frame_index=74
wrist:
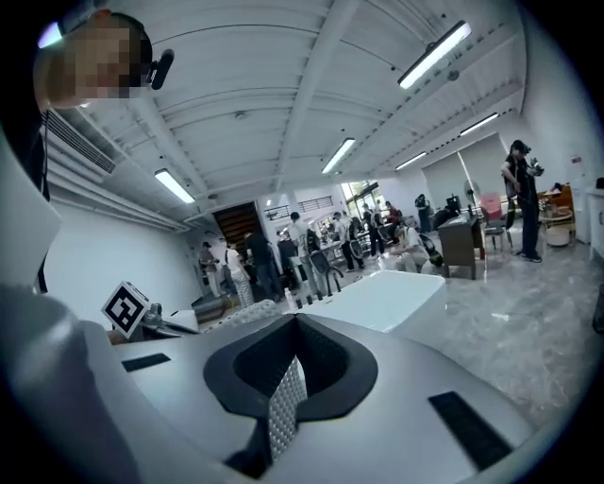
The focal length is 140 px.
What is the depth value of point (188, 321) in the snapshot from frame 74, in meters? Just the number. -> 2.14
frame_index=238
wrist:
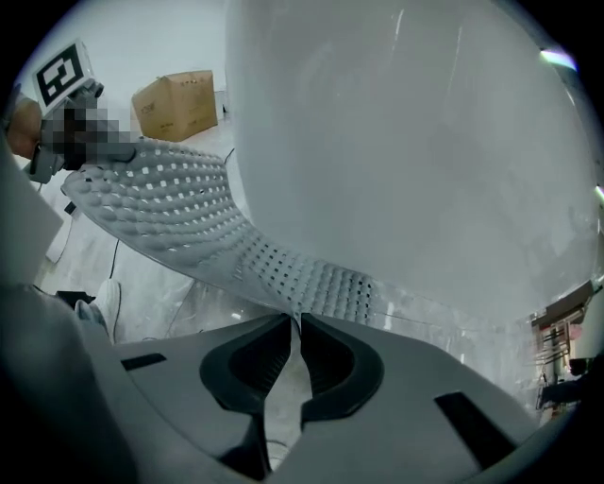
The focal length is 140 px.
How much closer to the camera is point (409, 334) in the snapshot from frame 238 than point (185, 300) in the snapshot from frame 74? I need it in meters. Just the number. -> 2.61
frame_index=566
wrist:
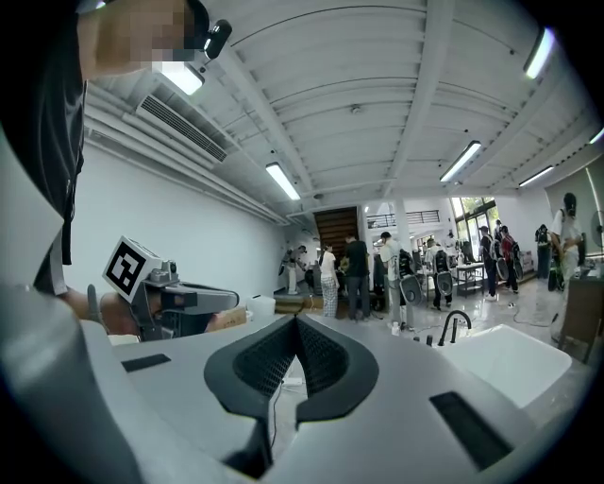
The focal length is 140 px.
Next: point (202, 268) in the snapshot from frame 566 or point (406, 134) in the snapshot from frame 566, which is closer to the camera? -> point (406, 134) in the snapshot from frame 566
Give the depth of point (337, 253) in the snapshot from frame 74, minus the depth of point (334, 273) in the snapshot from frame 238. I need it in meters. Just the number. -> 3.22
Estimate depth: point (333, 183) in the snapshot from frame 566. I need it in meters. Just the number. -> 2.87
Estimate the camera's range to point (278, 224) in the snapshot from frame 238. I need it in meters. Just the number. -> 0.36
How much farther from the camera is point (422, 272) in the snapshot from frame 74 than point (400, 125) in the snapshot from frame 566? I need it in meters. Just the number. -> 0.43
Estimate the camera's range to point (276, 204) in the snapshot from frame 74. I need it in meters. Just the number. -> 4.08
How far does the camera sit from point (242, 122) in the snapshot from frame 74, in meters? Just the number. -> 1.49
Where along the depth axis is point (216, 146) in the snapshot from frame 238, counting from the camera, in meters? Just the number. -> 0.83
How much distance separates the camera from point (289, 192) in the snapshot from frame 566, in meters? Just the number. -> 2.52
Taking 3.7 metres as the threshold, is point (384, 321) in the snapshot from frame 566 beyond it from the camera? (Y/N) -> N.
